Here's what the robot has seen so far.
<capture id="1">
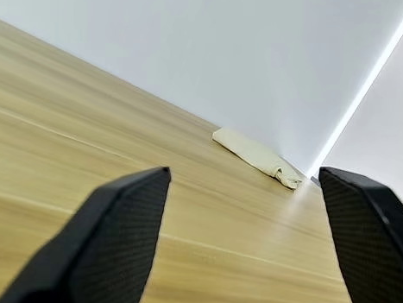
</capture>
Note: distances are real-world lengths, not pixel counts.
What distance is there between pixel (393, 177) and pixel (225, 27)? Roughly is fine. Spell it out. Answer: Fifty-five centimetres.
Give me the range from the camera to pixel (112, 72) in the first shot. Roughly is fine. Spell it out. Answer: Sixty centimetres.
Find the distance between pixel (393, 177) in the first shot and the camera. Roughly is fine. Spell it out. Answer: Sixty-three centimetres.
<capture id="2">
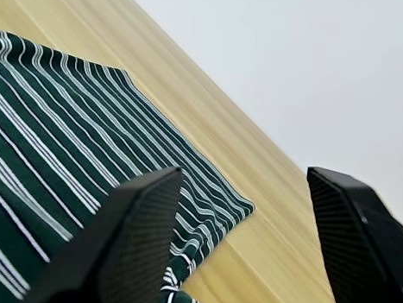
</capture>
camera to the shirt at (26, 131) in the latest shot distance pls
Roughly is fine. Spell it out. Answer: Twenty-one centimetres.
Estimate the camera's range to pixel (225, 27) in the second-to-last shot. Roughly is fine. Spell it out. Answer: Sixty-one centimetres.
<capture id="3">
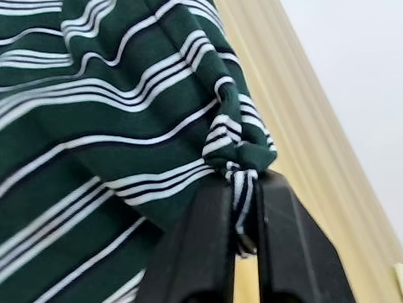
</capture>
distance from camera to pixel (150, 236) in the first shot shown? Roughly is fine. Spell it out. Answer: Nine centimetres.
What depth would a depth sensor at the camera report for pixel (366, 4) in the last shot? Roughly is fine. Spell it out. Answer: Fifty-five centimetres.
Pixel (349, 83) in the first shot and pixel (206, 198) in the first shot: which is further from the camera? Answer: Pixel (349, 83) in the first shot.
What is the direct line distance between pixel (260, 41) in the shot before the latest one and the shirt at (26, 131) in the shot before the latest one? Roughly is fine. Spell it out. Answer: Fifty-six centimetres.
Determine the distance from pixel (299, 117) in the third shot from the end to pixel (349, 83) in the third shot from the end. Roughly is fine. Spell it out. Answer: Eighteen centimetres.
